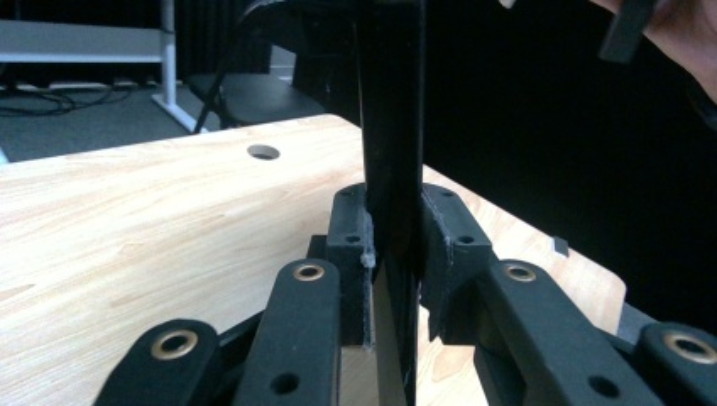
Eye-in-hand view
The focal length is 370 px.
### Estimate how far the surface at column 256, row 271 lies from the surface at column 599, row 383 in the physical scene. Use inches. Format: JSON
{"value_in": 13.4}

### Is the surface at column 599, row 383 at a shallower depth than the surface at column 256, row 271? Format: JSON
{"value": true}

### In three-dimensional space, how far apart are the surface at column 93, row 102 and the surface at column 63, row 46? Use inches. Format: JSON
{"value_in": 12.6}

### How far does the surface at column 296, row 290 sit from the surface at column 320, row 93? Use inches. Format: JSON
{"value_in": 52.8}

